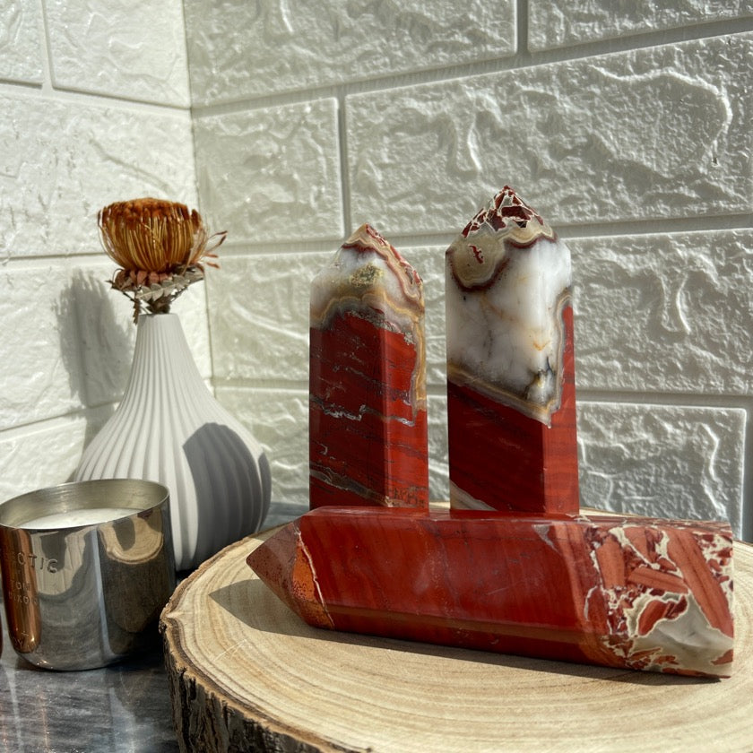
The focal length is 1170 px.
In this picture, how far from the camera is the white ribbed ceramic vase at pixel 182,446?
The camera is 0.516 meters from the white ribbed ceramic vase at pixel 182,446.
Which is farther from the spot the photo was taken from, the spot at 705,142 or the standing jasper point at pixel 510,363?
The spot at 705,142 is the farther one.
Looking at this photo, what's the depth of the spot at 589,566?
It's about 0.374 meters away.
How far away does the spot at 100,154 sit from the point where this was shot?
I'd say 0.567 meters.
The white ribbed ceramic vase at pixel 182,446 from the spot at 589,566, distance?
That's roughly 0.211 meters.
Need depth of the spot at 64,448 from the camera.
Roughly 0.557 meters from the viewpoint.
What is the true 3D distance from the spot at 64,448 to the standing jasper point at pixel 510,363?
I'd say 0.249 meters.
